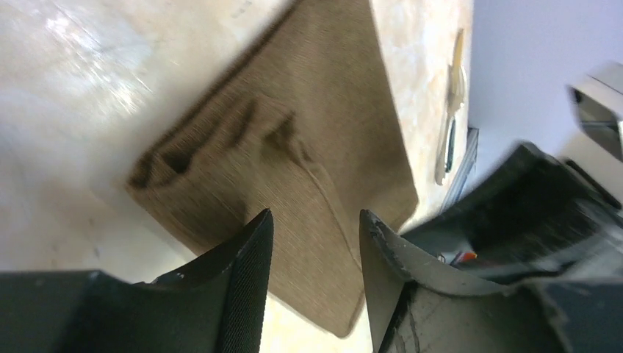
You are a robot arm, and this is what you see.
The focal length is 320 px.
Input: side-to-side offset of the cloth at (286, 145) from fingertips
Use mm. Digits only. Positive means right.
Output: -17
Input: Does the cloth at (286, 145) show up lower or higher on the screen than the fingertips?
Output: Higher.
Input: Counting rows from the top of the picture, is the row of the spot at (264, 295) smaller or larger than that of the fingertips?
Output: Larger.
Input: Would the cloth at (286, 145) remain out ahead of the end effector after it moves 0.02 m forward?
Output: Yes.
